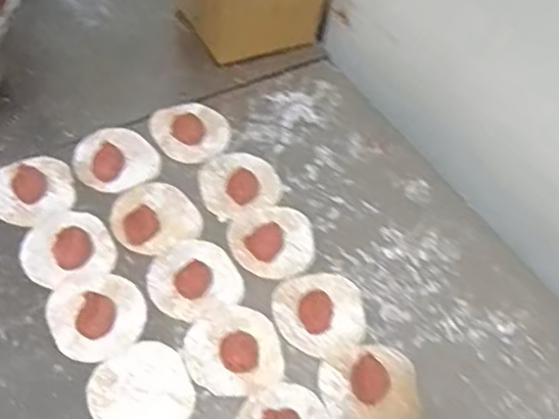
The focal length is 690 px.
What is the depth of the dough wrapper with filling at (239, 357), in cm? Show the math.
Endpoints: (181, 352), (282, 352)
Real size: about 8.6 cm
Apparent size = 282 - 181 = 101 px
Depth = focal length * real size / apparent size = 690 * 8.6 / 101 = 58.8 cm
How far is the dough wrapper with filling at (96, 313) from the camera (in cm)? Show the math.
Endpoints: (45, 317), (147, 317)
Real size: about 8.9 cm
Apparent size = 147 - 45 = 102 px
Depth = focal length * real size / apparent size = 690 * 8.9 / 102 = 60.2 cm
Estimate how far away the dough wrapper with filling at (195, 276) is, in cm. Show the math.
Endpoints: (149, 298), (233, 263)
Real size: about 8.4 cm
Apparent size = sqrt((233 - 149)^2 + (298 - 263)^2) = 91 px
Depth = focal length * real size / apparent size = 690 * 8.4 / 91 = 63.7 cm
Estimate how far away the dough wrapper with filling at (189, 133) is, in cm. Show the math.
Endpoints: (149, 133), (231, 133)
Real size: about 8.8 cm
Apparent size = 231 - 149 = 82 px
Depth = focal length * real size / apparent size = 690 * 8.8 / 82 = 74.0 cm
